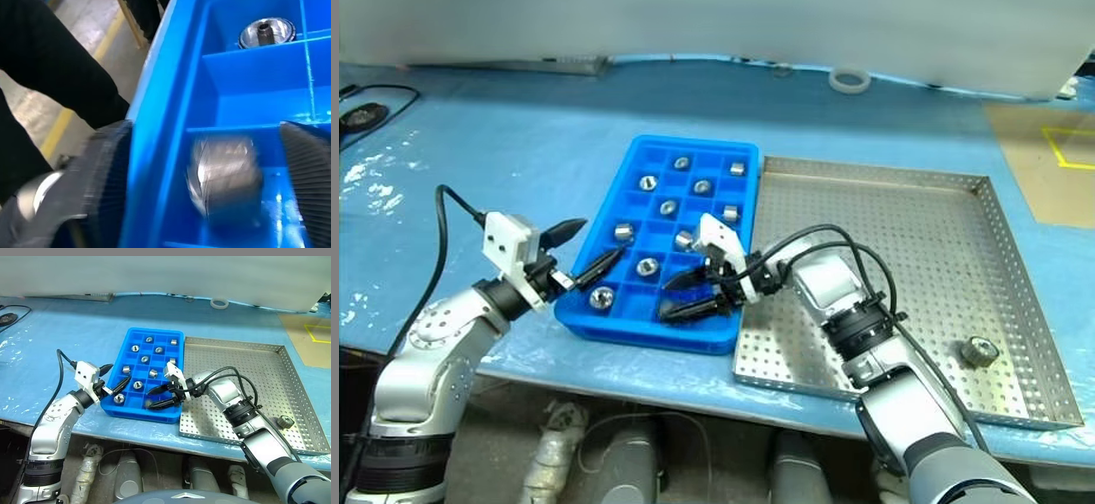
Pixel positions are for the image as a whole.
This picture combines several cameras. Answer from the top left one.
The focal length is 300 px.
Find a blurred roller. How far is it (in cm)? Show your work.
Location: (226, 179)
Endpoints: (221, 135), (227, 223)
Size in pixels = sqrt((227 - 221)**2 + (223 - 135)**2) = 88 px
Physical size ~ 3.4 cm
Distance = focal length * physical size / size in pixels = 300 * 3.4 / 88 = 11.6 cm
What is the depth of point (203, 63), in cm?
16.6
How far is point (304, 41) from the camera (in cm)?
14.3
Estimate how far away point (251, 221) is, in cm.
11.9
